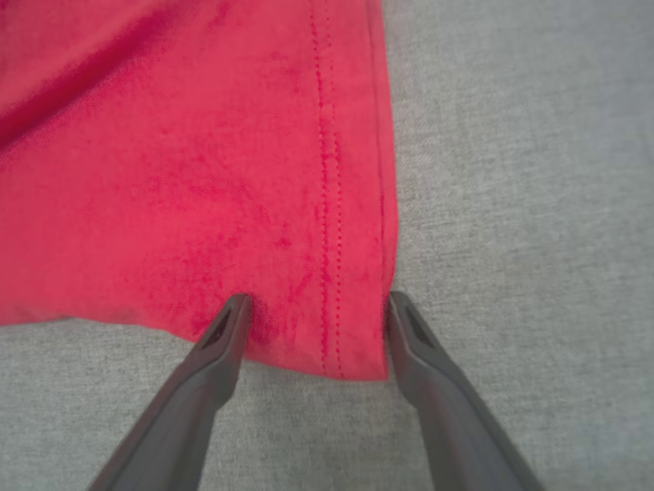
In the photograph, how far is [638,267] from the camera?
0.290 feet

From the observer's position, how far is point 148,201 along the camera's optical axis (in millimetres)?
110

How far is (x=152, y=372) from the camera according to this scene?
0.326ft

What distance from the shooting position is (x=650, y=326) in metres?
0.085

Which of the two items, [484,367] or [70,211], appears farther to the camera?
[70,211]

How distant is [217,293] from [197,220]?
24 millimetres

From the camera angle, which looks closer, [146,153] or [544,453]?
[544,453]

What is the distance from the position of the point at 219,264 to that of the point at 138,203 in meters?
0.036

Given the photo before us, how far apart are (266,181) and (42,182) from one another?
8.4 centimetres

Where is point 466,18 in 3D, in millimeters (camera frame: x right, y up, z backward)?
(43, 70, -110)

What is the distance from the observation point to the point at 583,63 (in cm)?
10.2

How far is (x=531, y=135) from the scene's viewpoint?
0.100 metres

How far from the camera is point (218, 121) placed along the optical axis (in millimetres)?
112

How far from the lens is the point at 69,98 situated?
0.388 ft

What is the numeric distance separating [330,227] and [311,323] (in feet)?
0.095

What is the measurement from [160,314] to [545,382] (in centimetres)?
11.2

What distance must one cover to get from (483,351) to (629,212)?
2.11 inches

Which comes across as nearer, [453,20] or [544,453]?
[544,453]

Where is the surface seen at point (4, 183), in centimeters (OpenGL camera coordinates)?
(-11.9, 2.3, -11.8)

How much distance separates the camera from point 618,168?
3.72 inches

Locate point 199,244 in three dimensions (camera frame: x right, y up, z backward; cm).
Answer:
(-4.0, 0.0, -10.5)
